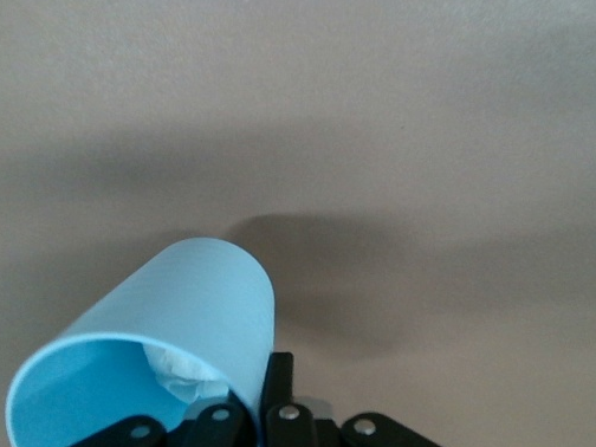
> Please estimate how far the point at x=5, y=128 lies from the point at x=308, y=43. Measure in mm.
~150 mm
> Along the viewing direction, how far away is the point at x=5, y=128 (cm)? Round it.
Depth: 22 cm.
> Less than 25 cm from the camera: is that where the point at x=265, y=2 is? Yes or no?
yes
